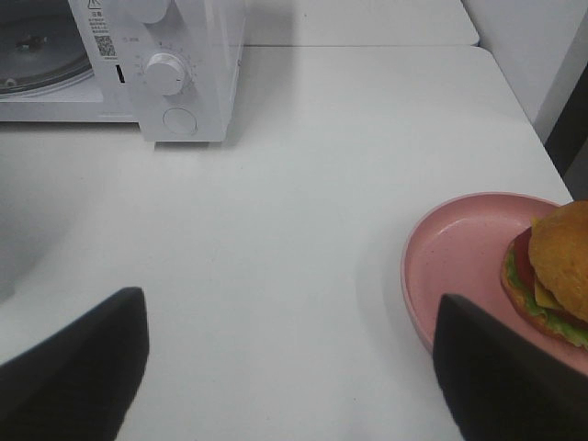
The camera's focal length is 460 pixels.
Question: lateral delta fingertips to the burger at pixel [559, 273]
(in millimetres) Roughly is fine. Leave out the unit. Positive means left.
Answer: -190

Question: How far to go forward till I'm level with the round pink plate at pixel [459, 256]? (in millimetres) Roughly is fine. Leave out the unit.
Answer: 262

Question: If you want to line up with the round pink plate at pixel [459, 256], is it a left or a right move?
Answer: right

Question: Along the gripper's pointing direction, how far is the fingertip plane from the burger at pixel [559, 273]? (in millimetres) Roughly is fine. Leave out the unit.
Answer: 182

